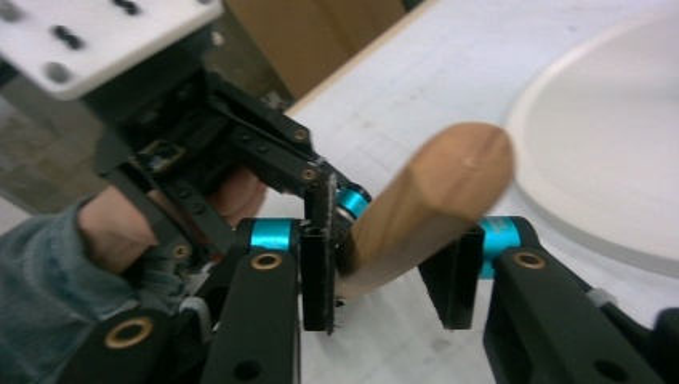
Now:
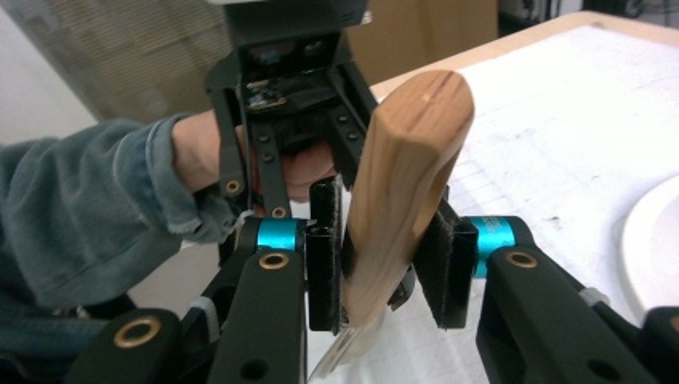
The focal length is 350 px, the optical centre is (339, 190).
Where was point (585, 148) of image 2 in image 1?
[468, 83]
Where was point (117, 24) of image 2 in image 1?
[69, 143]
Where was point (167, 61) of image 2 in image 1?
hidden
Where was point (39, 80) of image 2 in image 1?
[7, 221]
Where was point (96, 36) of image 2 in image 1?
[52, 160]
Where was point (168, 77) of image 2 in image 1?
hidden
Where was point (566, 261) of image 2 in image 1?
hidden
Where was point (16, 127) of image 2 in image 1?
out of view
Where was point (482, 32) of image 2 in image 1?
hidden
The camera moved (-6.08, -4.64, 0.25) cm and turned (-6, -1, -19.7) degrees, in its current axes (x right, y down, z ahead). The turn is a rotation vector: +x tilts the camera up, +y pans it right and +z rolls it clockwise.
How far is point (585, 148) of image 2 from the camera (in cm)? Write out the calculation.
Match in image 1: (468, 83)
Lens distortion: small
Corrected for the turn = (468, 83) rotated by (6, 1, 19.7) degrees = (515, 95)
Parallax in x = 515 - 585 = -70 px
Pixels from centre = 515 - 339 = 176 px
Depth = (focal length * move right - pixels from centre * move ahead) / parallax = (350 * (-6.08) - 176 * 0.25) / (-70) = (-2128 - 44) / (-70) = -2172 / (-70) = 31.0 cm
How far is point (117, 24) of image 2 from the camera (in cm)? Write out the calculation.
Match in image 1: (69, 143)
Lens distortion: small
Corrected for the turn = (69, 143) rotated by (6, 1, 19.7) degrees = (108, 17)
Parallax in x = 108 - 117 = -9 px, too small to triangulate
Estimated depth ~ 220.6 cm
